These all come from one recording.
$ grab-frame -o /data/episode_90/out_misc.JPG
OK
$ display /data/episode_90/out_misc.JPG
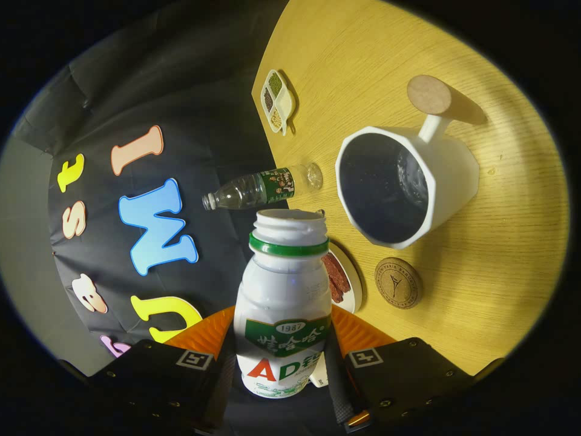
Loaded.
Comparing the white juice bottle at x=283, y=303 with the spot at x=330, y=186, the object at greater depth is the spot at x=330, y=186.
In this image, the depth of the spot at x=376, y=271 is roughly 27 centimetres.
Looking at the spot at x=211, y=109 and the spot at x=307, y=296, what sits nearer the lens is the spot at x=307, y=296.
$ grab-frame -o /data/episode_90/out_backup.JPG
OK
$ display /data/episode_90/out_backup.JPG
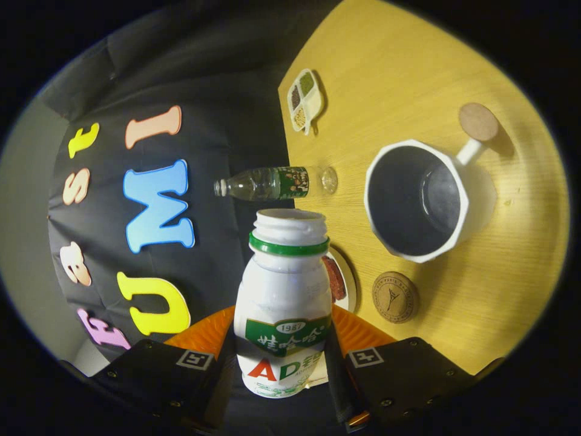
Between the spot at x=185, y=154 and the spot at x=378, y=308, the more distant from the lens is the spot at x=185, y=154.
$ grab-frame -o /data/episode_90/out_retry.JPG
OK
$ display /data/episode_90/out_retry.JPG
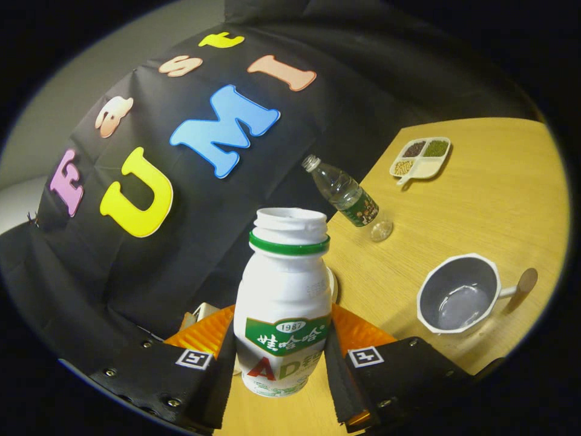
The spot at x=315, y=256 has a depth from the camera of 9 centimetres.
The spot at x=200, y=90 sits 53 centimetres from the camera.
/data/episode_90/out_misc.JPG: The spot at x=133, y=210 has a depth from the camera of 56 centimetres.
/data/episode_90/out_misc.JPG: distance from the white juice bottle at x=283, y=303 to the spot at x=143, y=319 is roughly 83 centimetres
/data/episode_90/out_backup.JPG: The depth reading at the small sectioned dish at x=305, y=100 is 39 centimetres.
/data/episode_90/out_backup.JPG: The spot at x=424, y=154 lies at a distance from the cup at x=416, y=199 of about 6 centimetres.
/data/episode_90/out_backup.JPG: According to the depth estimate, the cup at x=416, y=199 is 15 centimetres from the camera.
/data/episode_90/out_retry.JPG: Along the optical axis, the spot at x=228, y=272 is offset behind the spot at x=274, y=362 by 54 centimetres.
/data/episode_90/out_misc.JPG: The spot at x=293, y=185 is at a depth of 35 centimetres.
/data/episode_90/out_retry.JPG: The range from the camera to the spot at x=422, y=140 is 46 centimetres.
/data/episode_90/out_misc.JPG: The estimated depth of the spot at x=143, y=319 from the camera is 52 centimetres.
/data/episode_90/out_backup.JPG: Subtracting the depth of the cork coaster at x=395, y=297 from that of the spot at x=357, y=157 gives 8 centimetres.
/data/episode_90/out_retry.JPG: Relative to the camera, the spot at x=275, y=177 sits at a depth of 62 centimetres.
